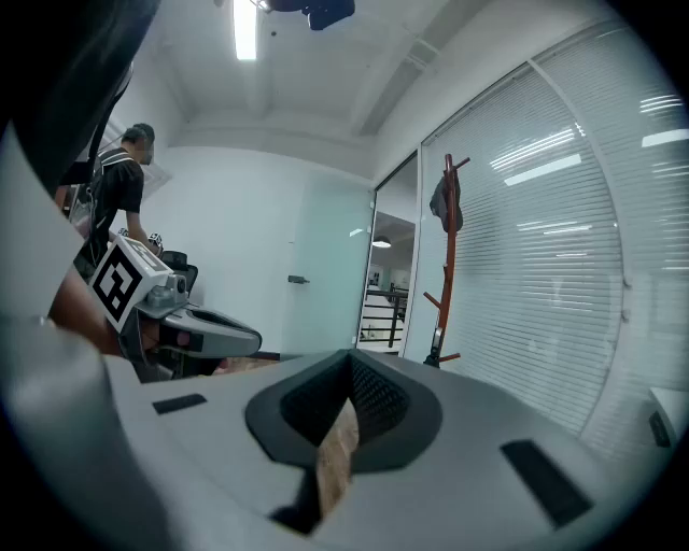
Input: How far is pixel (258, 215) from me, looking through this camera?
Output: 5.2 ft
Input: Between the stand at (450, 258) and pixel (361, 213), which is at greater depth?
Output: pixel (361, 213)
Input: What's the distance from my viewpoint to pixel (405, 230)?
Output: 8.2 ft
Input: which of pixel (494, 301) and pixel (339, 257) does the camera see from farther away
Output: pixel (339, 257)
Input: what is distance of pixel (305, 299) to the camera
Output: 5.6 ft
